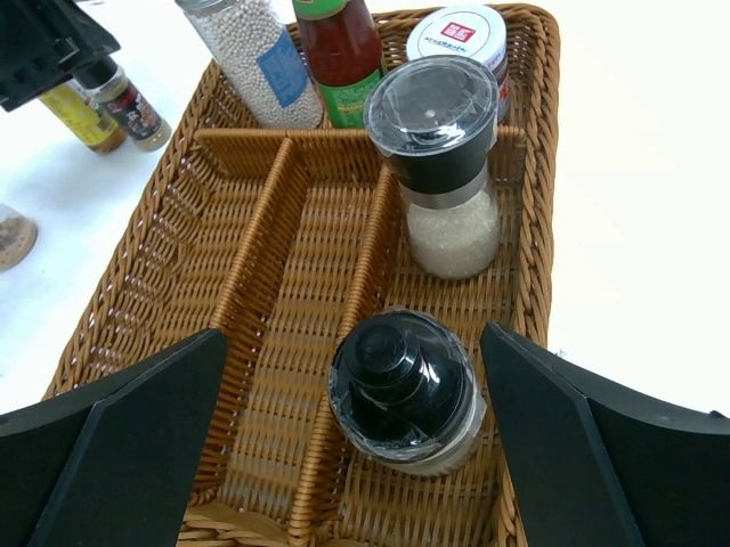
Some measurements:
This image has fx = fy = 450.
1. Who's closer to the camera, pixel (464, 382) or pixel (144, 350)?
pixel (464, 382)
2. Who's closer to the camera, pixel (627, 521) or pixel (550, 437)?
pixel (627, 521)
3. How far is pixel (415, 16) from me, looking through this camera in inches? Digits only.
14.2
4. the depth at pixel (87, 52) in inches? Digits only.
13.2
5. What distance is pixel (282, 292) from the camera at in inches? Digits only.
13.2
